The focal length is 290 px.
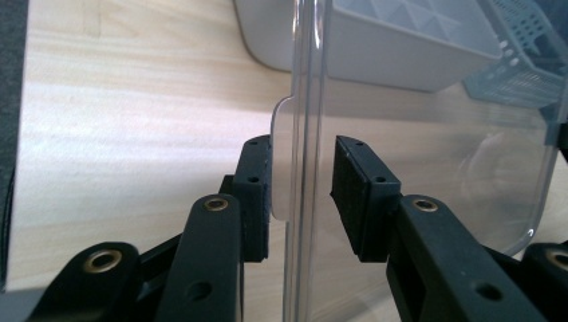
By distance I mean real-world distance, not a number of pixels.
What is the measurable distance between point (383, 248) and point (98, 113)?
0.573 ft

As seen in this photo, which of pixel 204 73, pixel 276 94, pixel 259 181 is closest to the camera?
pixel 259 181

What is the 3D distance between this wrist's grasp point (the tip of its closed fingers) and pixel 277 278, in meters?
0.107

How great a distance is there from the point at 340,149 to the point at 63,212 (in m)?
0.143

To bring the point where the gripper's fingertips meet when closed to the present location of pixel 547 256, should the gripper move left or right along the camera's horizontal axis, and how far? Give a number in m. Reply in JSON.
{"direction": "right", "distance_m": 0.045}

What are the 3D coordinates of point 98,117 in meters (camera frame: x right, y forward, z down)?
(-0.111, 0.172, -0.026)

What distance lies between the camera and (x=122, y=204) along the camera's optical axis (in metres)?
0.162

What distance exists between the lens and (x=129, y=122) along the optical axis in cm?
18.0

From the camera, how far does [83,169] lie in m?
0.159

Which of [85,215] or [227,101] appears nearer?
[85,215]

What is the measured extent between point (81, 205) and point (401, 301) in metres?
0.159

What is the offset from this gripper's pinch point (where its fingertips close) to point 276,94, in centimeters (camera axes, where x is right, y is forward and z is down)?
(-1.6, 13.7, -5.9)

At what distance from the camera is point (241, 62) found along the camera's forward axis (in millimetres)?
244

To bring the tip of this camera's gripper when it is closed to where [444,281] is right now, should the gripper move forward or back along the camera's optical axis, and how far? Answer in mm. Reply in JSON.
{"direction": "back", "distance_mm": 60}

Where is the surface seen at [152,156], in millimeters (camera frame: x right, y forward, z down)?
(-82, 180, -3)

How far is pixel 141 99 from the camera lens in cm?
18.9

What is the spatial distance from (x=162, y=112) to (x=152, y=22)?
76 mm

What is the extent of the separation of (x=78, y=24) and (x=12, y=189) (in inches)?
4.39

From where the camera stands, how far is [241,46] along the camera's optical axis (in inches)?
9.89

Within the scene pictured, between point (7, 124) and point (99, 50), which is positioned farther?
point (99, 50)

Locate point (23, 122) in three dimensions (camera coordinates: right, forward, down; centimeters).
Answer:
(-13.8, 15.3, -2.0)

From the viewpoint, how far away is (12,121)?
15.8cm

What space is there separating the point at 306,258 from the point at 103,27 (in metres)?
0.203

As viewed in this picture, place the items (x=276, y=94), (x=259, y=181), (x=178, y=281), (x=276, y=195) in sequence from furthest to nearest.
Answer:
1. (x=276, y=94)
2. (x=276, y=195)
3. (x=259, y=181)
4. (x=178, y=281)

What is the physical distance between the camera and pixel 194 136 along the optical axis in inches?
7.81

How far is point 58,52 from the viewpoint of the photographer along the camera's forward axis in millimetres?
175

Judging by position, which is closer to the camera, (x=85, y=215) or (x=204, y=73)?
(x=85, y=215)
